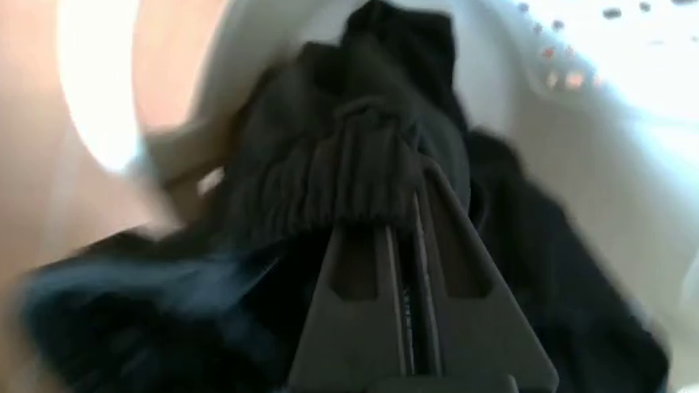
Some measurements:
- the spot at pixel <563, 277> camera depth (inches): 12.8
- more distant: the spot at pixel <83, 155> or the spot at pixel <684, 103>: spot at pixel <83, 155>
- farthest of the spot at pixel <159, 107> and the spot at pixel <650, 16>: spot at pixel <159, 107>
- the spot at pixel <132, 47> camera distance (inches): 19.4
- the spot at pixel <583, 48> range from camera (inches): 17.4
